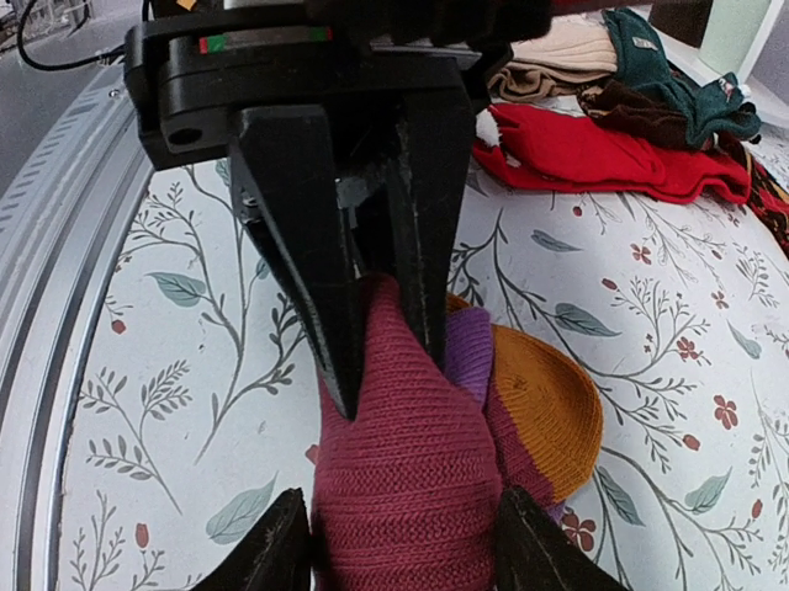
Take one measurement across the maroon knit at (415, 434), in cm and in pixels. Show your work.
Real size ≈ 4.2 cm
Edge pixels: (322, 434), (490, 434)
Size in the image = 490 − 322 = 168 px
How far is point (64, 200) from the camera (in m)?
0.19
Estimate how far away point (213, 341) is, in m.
0.15
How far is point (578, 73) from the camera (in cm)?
28.4
